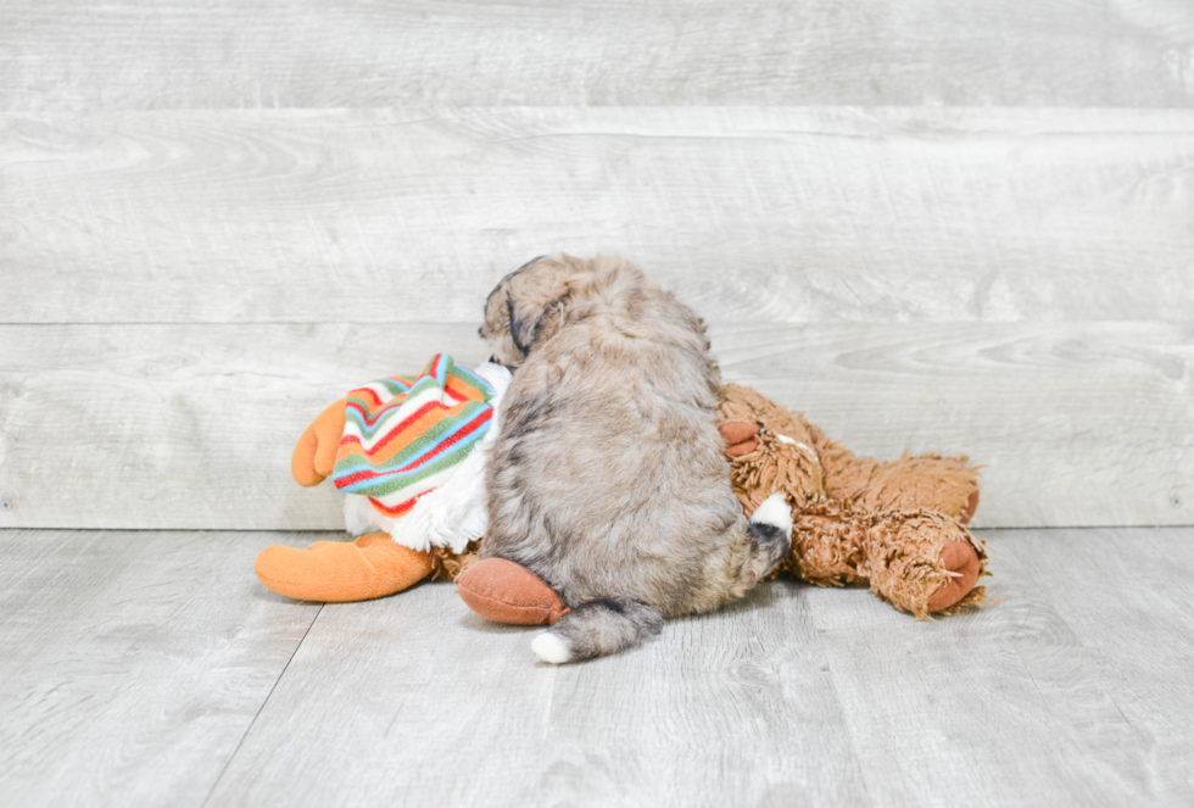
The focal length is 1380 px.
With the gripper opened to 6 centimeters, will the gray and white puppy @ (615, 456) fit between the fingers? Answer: No.
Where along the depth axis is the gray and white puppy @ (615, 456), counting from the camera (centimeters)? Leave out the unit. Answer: 84.7
